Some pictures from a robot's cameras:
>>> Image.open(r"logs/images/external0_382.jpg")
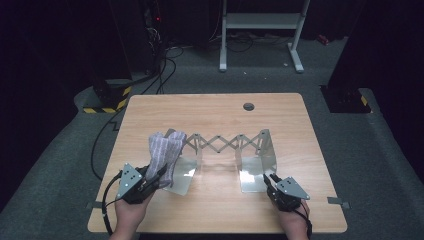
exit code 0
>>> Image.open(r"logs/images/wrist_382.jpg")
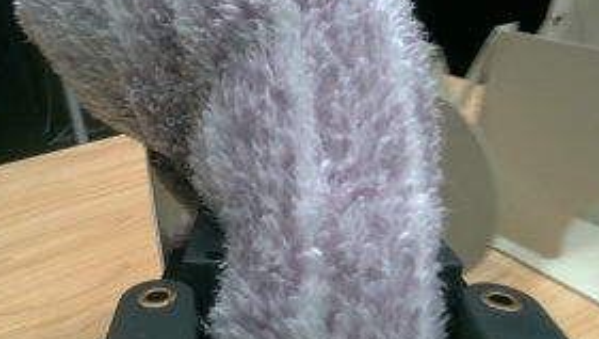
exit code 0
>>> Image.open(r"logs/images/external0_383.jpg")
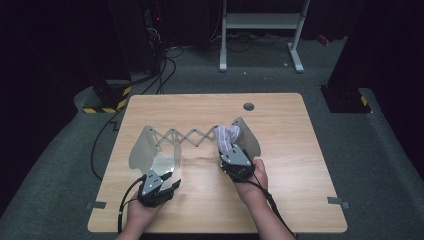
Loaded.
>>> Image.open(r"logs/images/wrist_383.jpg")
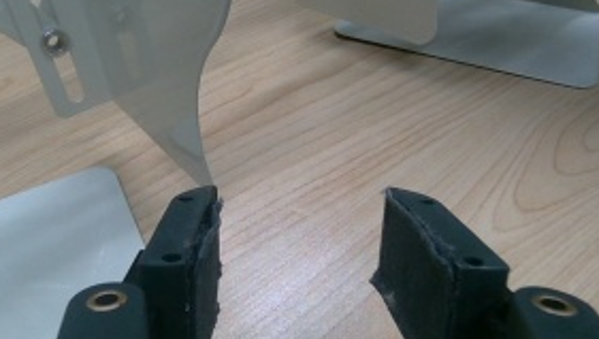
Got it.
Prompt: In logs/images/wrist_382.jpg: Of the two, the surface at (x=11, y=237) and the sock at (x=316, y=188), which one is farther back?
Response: The surface at (x=11, y=237).

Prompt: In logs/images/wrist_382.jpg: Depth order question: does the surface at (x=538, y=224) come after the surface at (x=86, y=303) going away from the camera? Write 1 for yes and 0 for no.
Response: 1

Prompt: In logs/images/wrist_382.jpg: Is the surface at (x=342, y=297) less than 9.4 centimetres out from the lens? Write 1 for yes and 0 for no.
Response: 1

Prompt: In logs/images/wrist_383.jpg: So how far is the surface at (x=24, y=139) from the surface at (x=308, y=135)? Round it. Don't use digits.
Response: Thirteen centimetres.

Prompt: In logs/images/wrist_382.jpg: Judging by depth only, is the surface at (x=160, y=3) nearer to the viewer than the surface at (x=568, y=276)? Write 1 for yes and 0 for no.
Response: 1

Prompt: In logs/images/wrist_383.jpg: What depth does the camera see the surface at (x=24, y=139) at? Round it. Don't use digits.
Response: Twenty centimetres.

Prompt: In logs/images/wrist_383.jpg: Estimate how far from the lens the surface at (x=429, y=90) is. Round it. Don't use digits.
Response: Twenty-four centimetres.

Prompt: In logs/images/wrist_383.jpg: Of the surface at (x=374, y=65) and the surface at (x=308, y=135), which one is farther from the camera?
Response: The surface at (x=374, y=65).

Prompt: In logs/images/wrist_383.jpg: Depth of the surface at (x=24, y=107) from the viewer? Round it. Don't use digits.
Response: Twenty-two centimetres.

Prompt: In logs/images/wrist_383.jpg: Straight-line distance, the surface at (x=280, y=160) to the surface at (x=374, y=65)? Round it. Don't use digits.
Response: Nine centimetres.

